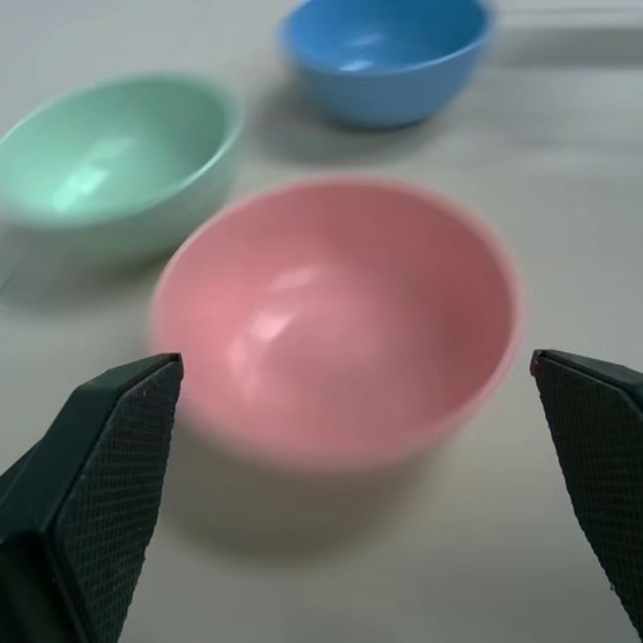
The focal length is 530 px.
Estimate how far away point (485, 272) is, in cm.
20.7
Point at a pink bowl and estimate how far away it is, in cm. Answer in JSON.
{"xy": [340, 314], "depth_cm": 24.6}
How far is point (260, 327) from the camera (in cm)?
24.4
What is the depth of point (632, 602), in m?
0.072
